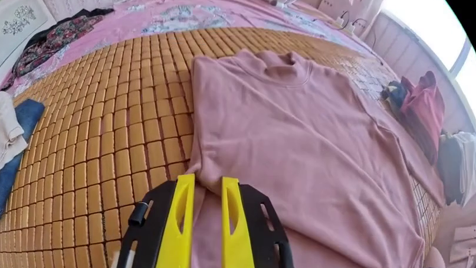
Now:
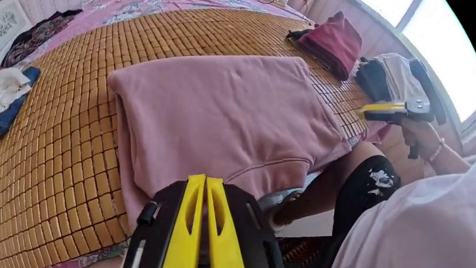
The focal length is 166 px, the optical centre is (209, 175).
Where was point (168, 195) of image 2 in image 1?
on the gripper
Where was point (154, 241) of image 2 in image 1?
on the gripper
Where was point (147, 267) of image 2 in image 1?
on the gripper
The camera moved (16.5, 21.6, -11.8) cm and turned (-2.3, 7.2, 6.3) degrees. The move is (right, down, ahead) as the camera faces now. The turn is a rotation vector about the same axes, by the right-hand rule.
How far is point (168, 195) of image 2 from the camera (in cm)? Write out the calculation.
Match in image 1: it moves with the camera, so can't triangulate
Depth by eye ≈ 9.9 cm
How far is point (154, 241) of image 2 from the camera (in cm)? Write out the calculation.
Match in image 1: it moves with the camera, so can't triangulate
Depth by eye ≈ 7.2 cm
